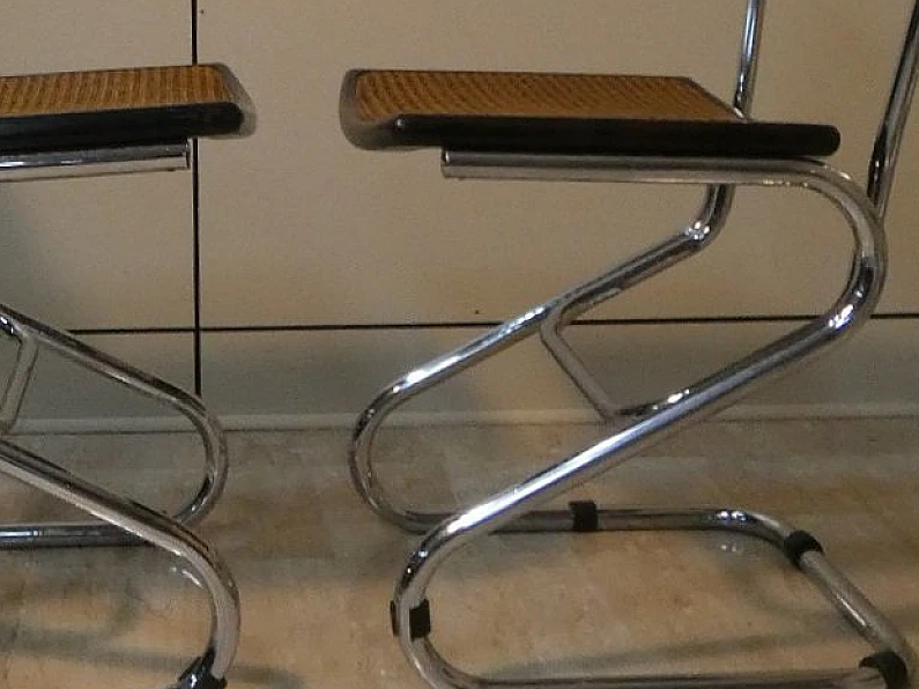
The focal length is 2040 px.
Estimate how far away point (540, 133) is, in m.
1.559
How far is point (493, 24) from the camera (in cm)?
218.3
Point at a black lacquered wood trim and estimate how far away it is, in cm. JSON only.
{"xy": [570, 127], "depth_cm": 156.4}
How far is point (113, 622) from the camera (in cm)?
182.9
